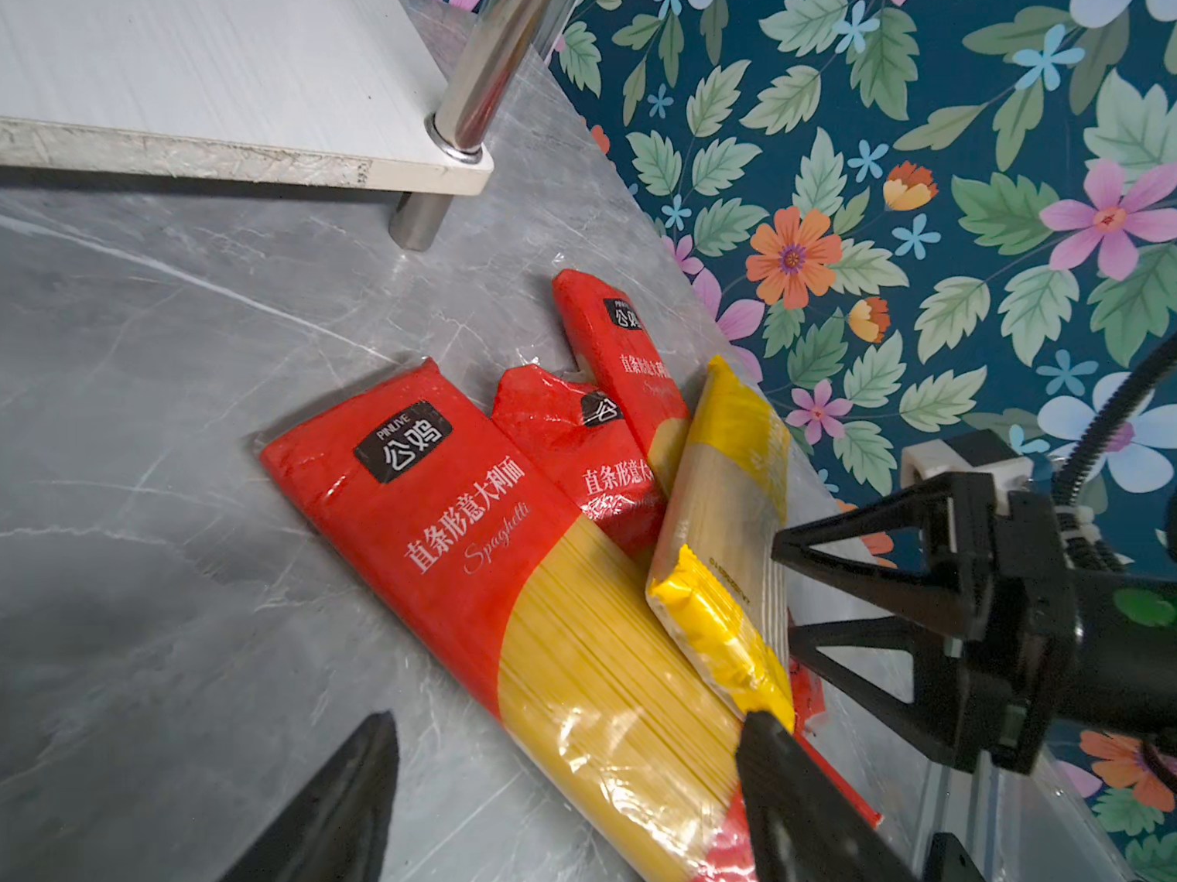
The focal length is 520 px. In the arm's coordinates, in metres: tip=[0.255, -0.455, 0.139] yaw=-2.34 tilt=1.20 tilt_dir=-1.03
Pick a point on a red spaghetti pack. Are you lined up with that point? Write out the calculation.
Red spaghetti pack: at (560, 418)
Where the gripper would land if lowered straight down: (364, 807)
Error right in the image: about 0.053 m
Error up in the image: about 0.160 m
Image right, in the arm's axes = (cos(yaw), sin(yaw)) = (cos(-2.34), sin(-2.34)) = (-0.696, -0.718)
Image up, in the arm's axes = (-sin(yaw), cos(yaw)) = (0.718, -0.696)
Move = error right * image right + error up * image up = 0.053 * (-0.696, -0.718) + 0.160 * (0.718, -0.696) = (0.078, -0.149) m
Goal = tip + move = (0.255, -0.455) + (0.078, -0.149) = (0.333, -0.604) m
Length of the move = sqrt(0.078^2 + (-0.149)^2) = 0.168 m
Lined up (within 0.02 m)? 0.168 >= 0.02, so no
